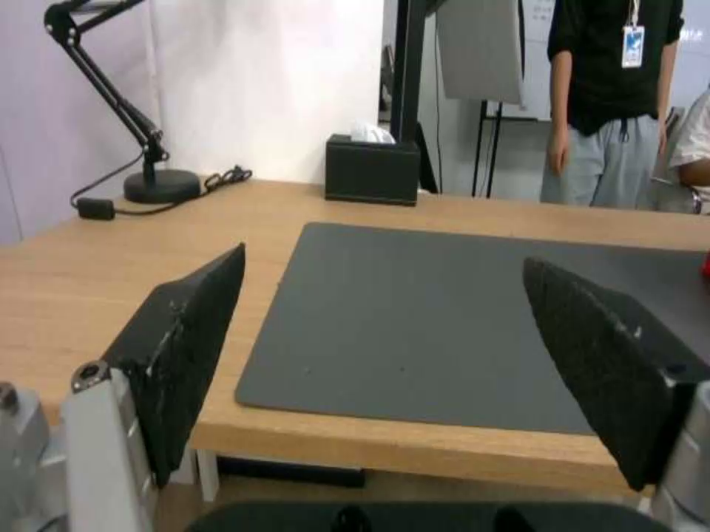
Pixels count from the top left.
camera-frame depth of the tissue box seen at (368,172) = 75.2 centimeters.
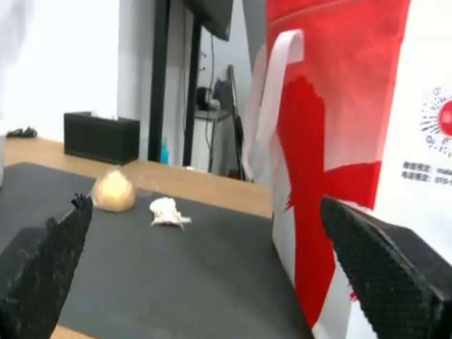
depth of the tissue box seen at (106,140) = 82.4 centimeters.
